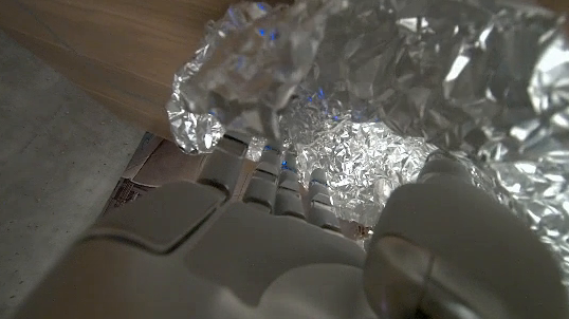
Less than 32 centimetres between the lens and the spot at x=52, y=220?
nope

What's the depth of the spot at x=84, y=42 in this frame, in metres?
0.40 metres

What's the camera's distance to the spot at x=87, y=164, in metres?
0.75 metres

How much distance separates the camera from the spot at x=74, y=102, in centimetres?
67 centimetres

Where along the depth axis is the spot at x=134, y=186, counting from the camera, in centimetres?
73 centimetres

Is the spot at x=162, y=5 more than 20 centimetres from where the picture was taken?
yep

